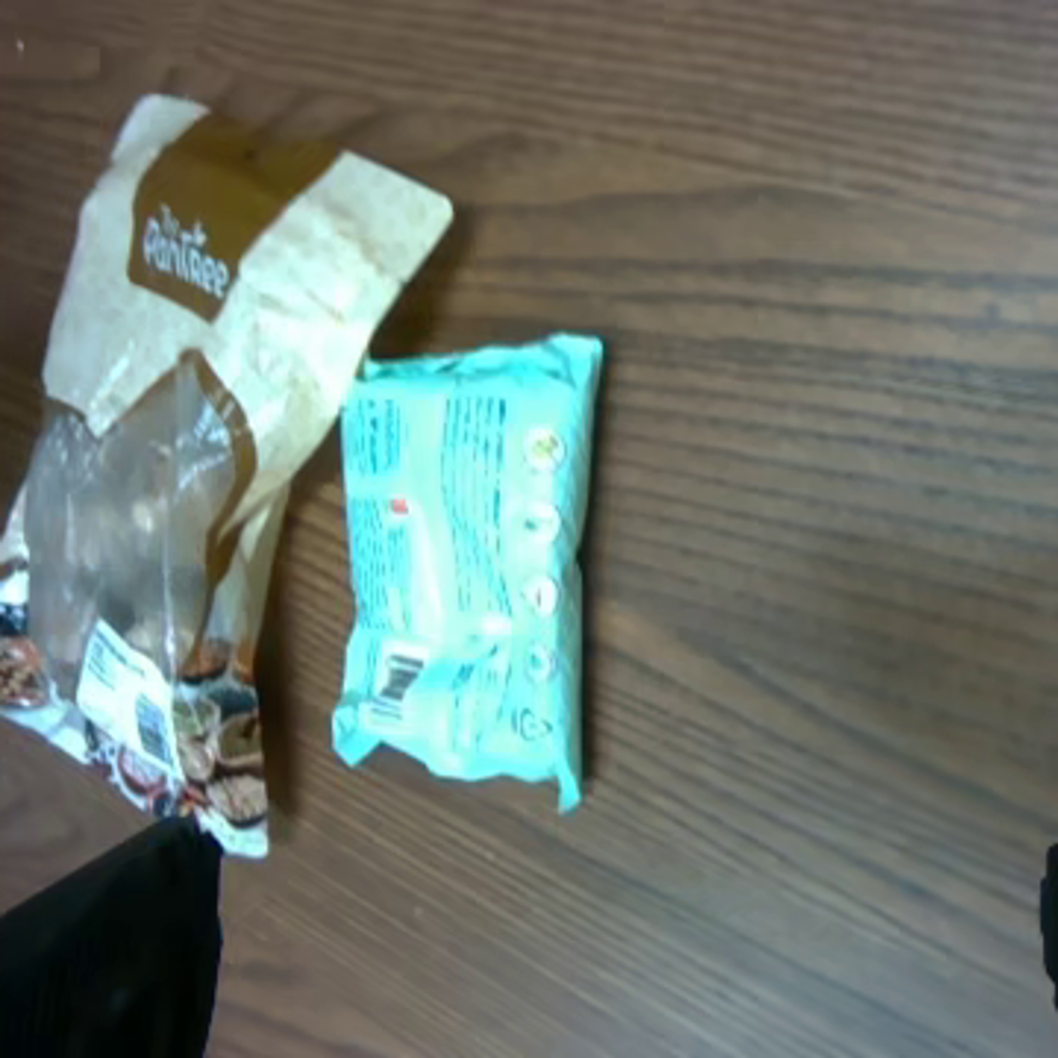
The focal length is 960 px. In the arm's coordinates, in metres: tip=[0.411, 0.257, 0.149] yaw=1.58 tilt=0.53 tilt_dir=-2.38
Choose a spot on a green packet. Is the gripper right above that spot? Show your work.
Green packet: pixel (471, 421)
Going straight down, the gripper lands at: (890, 639)
Error right in the picture: about -0.106 m
Error up in the picture: about 0.055 m
Picture right, in the arm's axes = (cos(yaw), sin(yaw)) = (cos(1.58), sin(1.58)) = (-0.009, 1.000)
Picture up, in the arm's axes = (-sin(yaw), cos(yaw)) = (-1.000, -0.009)
Move = error right * picture right + error up * picture up = -0.106 * (-0.009, 1.000) + 0.055 * (-1.000, -0.009) = (-0.054, -0.106) m
Target = tip + move = (0.411, 0.257) + (-0.054, -0.106) = (0.357, 0.151) m
Length of the move = sqrt((-0.054)^2 + (-0.106)^2) = 0.119 m
Lined up (within 0.02 m)? 0.119 >= 0.02, so no
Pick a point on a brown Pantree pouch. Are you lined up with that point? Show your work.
Brown Pantree pouch: pixel (257, 239)
Going straight down, the gripper lands at: (890, 639)
Error right in the picture: about -0.171 m
Error up in the picture: about 0.107 m
Picture right, in the arm's axes = (cos(yaw), sin(yaw)) = (cos(1.58), sin(1.58)) = (-0.009, 1.000)
Picture up, in the arm's axes = (-sin(yaw), cos(yaw)) = (-1.000, -0.009)
Move = error right * picture right + error up * picture up = -0.171 * (-0.009, 1.000) + 0.107 * (-1.000, -0.009) = (-0.105, -0.172) m
Target = tip + move = (0.411, 0.257) + (-0.105, -0.172) = (0.306, 0.085) m
Length of the move = sqrt((-0.105)^2 + (-0.172)^2) = 0.202 m
Lined up (within 0.02 m)? 0.202 >= 0.02, so no
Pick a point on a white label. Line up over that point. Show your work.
White label: pixel (124, 695)
Going straight down, the gripper lands at: (890, 639)
Error right in the picture: about -0.227 m
Error up in the picture: about -0.028 m
Picture right, in the arm's axes = (cos(yaw), sin(yaw)) = (cos(1.58), sin(1.58)) = (-0.009, 1.000)
Picture up, in the arm's axes = (-sin(yaw), cos(yaw)) = (-1.000, -0.009)
Move = error right * picture right + error up * picture up = -0.227 * (-0.009, 1.000) + (-0.028) * (-1.000, -0.009) = (0.030, -0.227) m
Target = tip + move = (0.411, 0.257) + (0.030, -0.227) = (0.441, 0.030) m
Length of the move = sqrt(0.030^2 + (-0.227)^2) = 0.229 m
Already lined up (within 0.02 m)? 0.229 >= 0.02, so no
